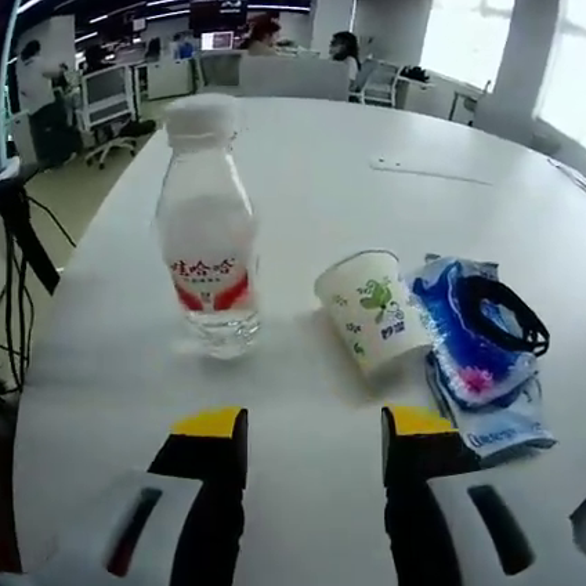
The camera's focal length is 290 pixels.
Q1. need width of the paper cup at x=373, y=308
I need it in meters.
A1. 0.060 meters, roughly.

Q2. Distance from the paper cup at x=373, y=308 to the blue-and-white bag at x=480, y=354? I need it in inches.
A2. They're about 4.2 inches apart.

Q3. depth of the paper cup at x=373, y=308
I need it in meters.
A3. It's roughly 0.194 meters from the lens.

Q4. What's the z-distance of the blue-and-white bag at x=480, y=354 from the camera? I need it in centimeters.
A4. Close to 21.0 centimeters.

